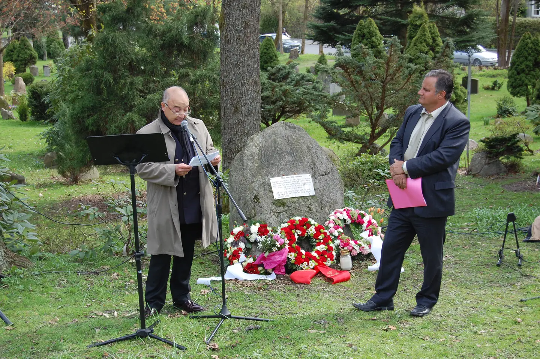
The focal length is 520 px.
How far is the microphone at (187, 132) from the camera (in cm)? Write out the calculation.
Edge pixels: (183, 120), (190, 143)
Real size across the line of sight ≈ 18.0 cm
Size in the image = sqrt((190 - 183)^2 + (143 - 120)^2) = 24 px
Depth = focal length * real size / size in the image = 520 * 18.0 / 24 = 390.0 cm
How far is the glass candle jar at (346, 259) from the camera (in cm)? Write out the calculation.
Edge pixels: (345, 248), (346, 270)
Real size across the line of sight ≈ 25.5 cm
Size in the image = sqrt((346 - 345)^2 + (270 - 248)^2) = 22 px
Depth = focal length * real size / size in the image = 520 * 25.5 / 22 = 602.7 cm
